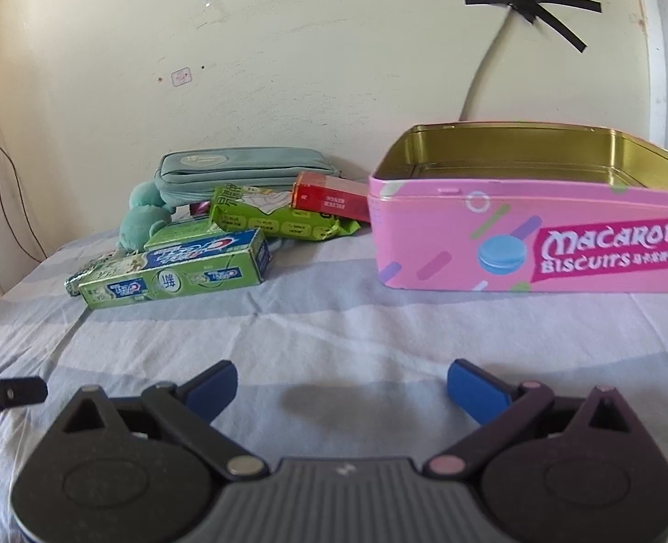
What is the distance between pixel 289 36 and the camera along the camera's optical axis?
0.377 meters

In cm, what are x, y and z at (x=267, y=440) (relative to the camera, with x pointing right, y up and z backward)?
(-3.0, -7.5, -13.7)

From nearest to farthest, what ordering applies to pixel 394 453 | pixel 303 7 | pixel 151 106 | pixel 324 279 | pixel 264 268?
pixel 394 453
pixel 324 279
pixel 264 268
pixel 303 7
pixel 151 106

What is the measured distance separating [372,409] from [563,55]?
0.523 meters

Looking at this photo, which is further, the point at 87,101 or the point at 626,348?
the point at 87,101

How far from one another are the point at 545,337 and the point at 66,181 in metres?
0.777

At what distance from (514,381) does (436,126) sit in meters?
0.377

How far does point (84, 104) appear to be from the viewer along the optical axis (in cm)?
43.1

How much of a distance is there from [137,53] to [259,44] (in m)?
0.209

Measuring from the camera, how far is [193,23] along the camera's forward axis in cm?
36.6

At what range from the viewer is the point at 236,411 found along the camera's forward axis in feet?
0.506

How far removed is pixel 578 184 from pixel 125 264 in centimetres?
35.2

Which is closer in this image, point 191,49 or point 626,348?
point 626,348

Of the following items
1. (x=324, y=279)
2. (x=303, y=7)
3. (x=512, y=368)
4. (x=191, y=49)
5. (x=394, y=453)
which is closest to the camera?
(x=394, y=453)

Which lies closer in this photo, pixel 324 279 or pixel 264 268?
pixel 324 279

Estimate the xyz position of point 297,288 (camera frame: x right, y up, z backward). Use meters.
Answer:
(-0.026, -0.012, -0.240)

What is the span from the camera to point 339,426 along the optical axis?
137mm

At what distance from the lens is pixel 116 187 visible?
51.7cm

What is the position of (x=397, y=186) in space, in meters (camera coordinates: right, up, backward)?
(0.035, 0.047, -0.181)

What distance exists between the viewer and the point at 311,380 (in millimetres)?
163

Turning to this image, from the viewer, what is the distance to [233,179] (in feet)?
1.160

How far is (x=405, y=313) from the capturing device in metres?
0.193

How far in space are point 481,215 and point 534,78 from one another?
371 millimetres
